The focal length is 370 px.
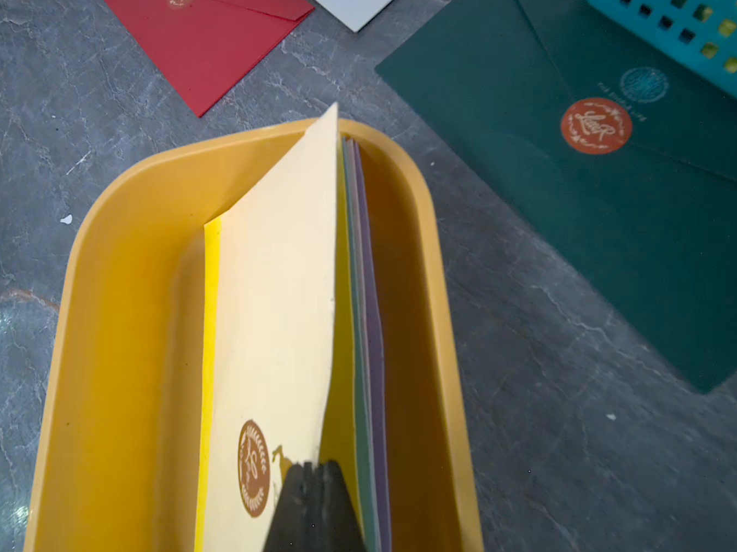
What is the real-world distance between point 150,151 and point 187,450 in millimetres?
191

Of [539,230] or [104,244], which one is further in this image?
[539,230]

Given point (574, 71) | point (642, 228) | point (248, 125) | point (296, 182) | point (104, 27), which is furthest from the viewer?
point (104, 27)

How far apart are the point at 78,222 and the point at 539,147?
0.301 metres

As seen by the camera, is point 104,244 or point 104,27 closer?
point 104,244

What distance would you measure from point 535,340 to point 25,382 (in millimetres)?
306

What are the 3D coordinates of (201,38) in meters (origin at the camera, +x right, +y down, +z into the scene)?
(-0.129, -0.170, 0.263)

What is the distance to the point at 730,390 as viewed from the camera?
17.3 cm

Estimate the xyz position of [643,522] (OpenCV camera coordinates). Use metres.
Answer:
(0.105, 0.090, 0.164)

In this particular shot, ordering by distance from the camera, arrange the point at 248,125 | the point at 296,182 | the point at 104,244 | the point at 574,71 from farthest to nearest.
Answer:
the point at 248,125, the point at 574,71, the point at 104,244, the point at 296,182

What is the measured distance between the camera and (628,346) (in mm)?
180

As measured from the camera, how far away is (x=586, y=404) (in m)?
0.176

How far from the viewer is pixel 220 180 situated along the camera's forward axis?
179 mm

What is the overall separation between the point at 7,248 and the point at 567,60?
15.47 inches

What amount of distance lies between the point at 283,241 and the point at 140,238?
0.100 meters

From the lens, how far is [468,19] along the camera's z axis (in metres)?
0.233

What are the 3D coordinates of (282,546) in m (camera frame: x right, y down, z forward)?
(-0.016, 0.046, 0.065)

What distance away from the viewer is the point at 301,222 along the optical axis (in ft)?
0.418

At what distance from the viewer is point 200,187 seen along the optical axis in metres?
0.181

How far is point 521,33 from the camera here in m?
0.226

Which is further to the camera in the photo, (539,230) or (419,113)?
(419,113)

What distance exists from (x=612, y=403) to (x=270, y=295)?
0.152 m

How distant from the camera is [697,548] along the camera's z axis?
161mm
